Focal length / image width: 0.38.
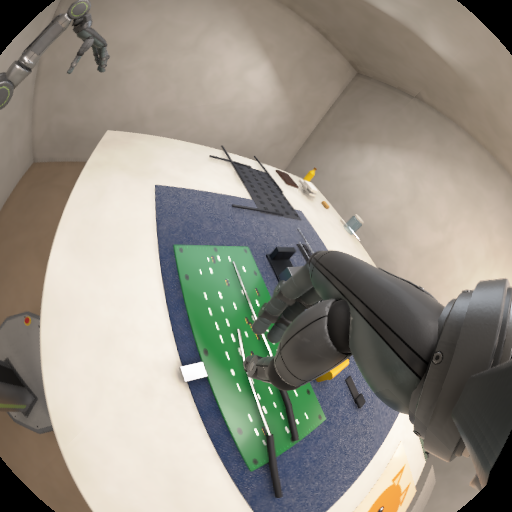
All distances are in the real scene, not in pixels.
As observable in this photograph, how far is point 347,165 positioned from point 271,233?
5.963ft

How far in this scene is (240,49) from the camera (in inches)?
47.11

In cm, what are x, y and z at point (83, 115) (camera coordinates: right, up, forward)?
(-177.4, 144.5, 106.7)

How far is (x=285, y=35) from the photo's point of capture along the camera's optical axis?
1118mm

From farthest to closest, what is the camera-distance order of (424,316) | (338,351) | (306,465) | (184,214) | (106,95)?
(106,95), (184,214), (306,465), (338,351), (424,316)

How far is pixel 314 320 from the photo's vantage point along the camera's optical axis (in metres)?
0.084

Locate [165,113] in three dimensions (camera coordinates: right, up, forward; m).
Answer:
(-0.968, 1.524, 1.553)

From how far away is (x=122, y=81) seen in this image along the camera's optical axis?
1.029 m

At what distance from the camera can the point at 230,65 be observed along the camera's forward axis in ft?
4.387

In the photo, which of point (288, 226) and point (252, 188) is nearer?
point (288, 226)

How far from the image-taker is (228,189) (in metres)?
1.013

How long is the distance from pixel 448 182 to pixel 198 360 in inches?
90.19

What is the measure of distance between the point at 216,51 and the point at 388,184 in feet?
7.413

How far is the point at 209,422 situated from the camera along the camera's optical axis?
1.083ft

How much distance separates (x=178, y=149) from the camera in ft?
3.450

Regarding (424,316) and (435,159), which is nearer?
(424,316)

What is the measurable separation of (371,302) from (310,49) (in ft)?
9.147

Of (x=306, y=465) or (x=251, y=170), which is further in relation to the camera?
(x=251, y=170)

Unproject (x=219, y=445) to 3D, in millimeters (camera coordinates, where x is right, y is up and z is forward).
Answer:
(-85, -439, 297)

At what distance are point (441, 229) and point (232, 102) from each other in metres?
2.542

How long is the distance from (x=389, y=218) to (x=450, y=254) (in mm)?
755

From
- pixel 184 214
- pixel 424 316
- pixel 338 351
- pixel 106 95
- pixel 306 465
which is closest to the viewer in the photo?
pixel 424 316

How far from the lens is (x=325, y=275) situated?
107mm
